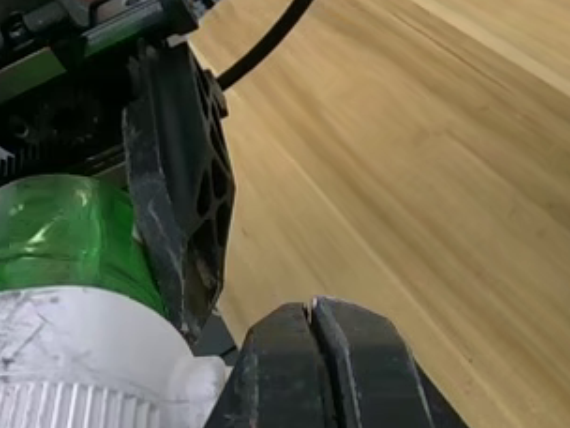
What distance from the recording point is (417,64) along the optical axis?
19.12 inches

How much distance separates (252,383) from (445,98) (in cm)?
40.5

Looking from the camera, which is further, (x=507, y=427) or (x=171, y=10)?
(x=507, y=427)

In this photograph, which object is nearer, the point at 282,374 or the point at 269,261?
the point at 282,374

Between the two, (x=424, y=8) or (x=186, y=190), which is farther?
(x=424, y=8)

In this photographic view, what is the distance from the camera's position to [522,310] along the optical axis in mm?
359

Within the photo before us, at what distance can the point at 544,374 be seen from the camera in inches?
13.34

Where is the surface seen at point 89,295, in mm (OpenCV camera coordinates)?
(-24, 10, 87)

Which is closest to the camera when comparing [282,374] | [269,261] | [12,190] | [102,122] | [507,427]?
[282,374]

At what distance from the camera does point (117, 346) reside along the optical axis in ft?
0.268

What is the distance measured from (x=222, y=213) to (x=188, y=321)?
3.6 centimetres

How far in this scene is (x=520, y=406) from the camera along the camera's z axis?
13.24 inches

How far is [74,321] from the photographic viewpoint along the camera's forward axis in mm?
83

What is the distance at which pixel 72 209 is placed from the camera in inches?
4.86

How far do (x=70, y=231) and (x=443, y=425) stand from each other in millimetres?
72

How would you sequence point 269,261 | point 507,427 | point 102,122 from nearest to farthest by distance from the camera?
point 102,122, point 507,427, point 269,261

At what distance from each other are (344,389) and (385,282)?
1.118 ft

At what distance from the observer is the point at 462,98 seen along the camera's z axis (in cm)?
44.7

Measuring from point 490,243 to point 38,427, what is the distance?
1.118ft

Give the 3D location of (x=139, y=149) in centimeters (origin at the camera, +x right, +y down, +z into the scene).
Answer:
(-2.7, -1.2, 13.8)

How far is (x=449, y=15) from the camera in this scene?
49.3cm

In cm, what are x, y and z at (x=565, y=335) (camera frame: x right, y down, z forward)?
(13.1, 5.7, 34.3)

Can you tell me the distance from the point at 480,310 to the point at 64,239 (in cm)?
29.0
